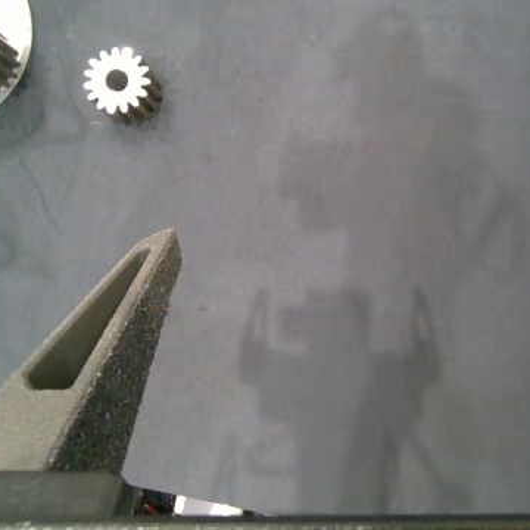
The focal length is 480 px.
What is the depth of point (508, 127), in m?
0.327
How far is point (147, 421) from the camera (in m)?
0.320
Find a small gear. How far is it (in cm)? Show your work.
Pixel: (122, 86)
Edge pixels: (99, 110), (145, 64)
Apparent size = √((145 − 99)² + (110 − 64)²) = 65 px
Real size ≈ 4.1 cm
Distance from the camera = focal length × real size ÷ apparent size = 480 × 4.1 ÷ 65 = 30.3 cm
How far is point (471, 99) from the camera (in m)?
0.327
